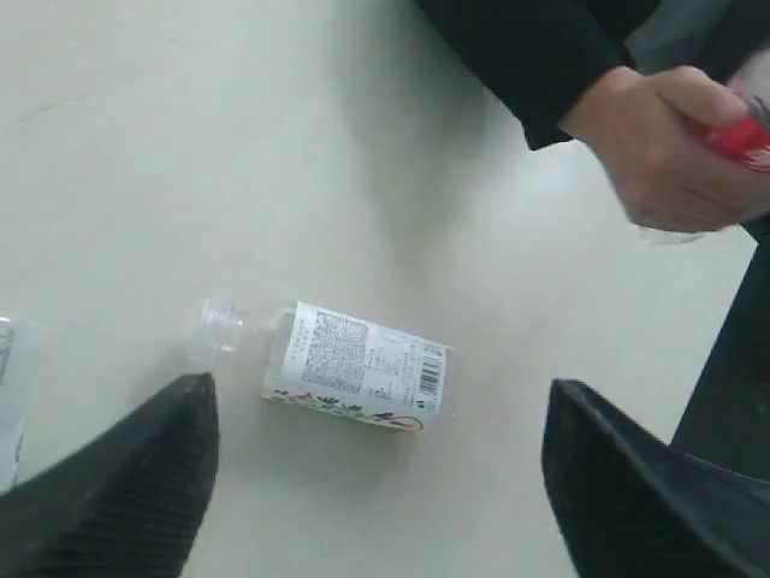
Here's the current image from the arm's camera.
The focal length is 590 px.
Needed: the hand-frame displacement taking the fingertips to the red-label bottle at (740,135). Answer in inches. Roughly is fine. Answer in a sentence.
I'd say 7 inches right, 1 inch up and 8 inches forward.

left or right to line up w/ the floral bottle at (362,367)? Tell me briefly.
From what I can see, left.

How much more forward travel do the fingers need to be level with the floral bottle at (362,367) (inches)? Roughly is fine. Tell me briefly.
The floral bottle at (362,367): 9 inches.

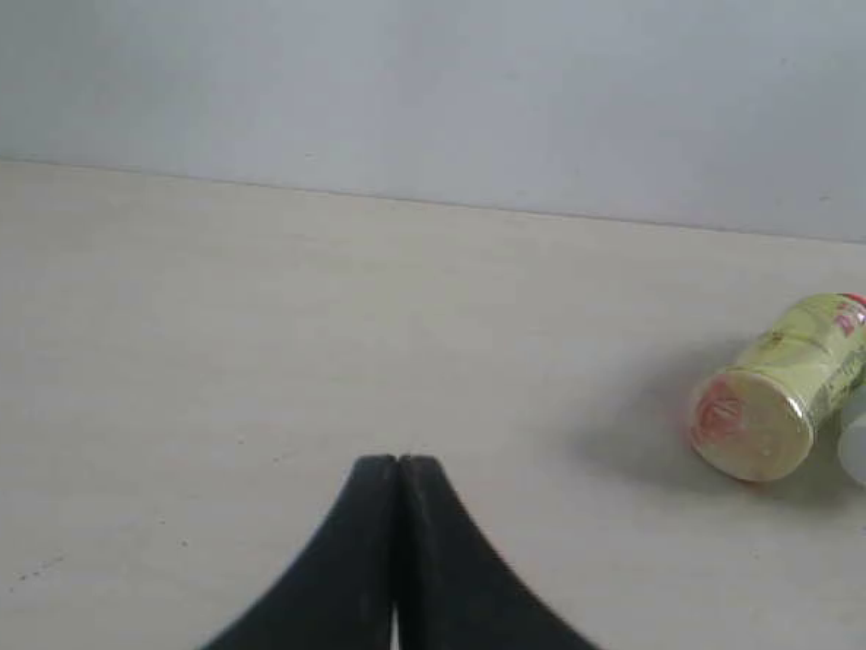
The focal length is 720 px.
left or right to line up w/ the yellow-labelled bottle? Tell me briefly.
From what I can see, right.

How much more forward travel do the fingers need to be level with the yellow-labelled bottle (inches)? Roughly is fine. Tell me briefly.
The yellow-labelled bottle: 9 inches.

